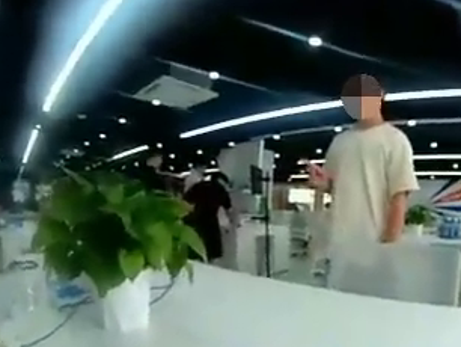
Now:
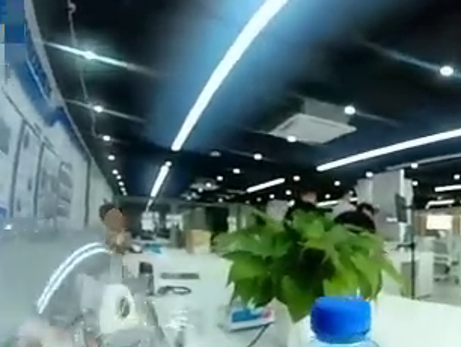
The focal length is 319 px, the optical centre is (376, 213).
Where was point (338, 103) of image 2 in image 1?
[203, 67]
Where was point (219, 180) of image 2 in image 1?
[86, 146]
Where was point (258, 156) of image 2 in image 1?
[123, 120]
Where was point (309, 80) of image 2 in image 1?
[178, 41]
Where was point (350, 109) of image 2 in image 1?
[214, 74]
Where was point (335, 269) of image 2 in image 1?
[132, 237]
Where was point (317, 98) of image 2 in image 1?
[183, 61]
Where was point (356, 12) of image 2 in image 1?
out of view
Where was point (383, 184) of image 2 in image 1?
[245, 155]
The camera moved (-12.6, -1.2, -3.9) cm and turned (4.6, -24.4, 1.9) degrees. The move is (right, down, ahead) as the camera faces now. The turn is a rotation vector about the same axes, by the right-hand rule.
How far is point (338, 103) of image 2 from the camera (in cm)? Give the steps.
Match in image 1: (203, 67)
Lens distortion: too large to triangulate
Depth ≈ 385.4 cm
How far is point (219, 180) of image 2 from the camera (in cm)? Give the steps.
Match in image 1: (86, 146)
Lens distortion: too large to triangulate
Depth ≈ 516.3 cm
